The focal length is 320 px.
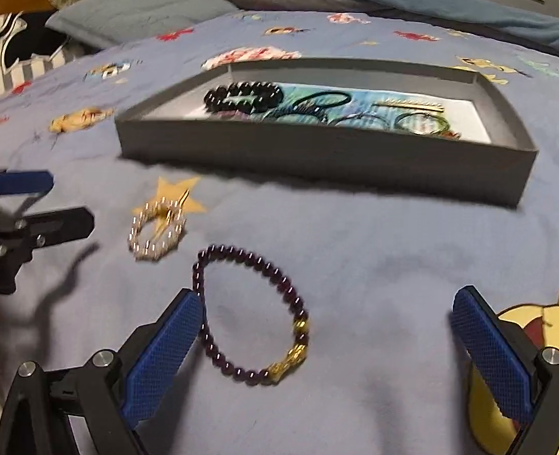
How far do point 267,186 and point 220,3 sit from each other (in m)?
1.251

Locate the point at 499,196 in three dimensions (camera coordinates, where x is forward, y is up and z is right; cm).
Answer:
(13.8, 1.5, 11.7)

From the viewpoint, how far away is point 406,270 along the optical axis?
126mm

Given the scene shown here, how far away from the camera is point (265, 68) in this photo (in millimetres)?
334

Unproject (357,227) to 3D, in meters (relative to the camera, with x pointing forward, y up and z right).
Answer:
(0.148, 0.000, 0.037)

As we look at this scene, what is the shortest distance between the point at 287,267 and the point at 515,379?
104 mm

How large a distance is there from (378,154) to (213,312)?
0.112 metres

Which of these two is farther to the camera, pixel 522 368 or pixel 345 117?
pixel 345 117

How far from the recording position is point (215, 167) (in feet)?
0.670

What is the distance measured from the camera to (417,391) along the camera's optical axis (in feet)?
0.307

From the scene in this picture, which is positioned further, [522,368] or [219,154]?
[219,154]

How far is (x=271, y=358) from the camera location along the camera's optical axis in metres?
0.118

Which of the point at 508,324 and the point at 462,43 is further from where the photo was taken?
the point at 462,43

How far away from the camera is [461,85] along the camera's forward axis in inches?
10.10

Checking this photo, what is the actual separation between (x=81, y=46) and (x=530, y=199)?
109.7 centimetres

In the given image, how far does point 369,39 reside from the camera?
579 mm

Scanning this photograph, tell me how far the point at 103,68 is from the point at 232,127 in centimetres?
56.9

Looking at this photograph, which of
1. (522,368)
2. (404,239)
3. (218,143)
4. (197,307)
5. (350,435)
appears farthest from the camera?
(218,143)

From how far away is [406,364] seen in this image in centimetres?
10.2

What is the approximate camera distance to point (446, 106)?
25.3 centimetres

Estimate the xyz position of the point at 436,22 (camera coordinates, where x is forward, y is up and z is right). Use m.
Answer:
(0.861, 0.749, 0.552)

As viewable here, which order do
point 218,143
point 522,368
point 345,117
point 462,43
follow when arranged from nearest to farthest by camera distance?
point 522,368 → point 218,143 → point 345,117 → point 462,43

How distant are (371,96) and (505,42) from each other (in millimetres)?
964
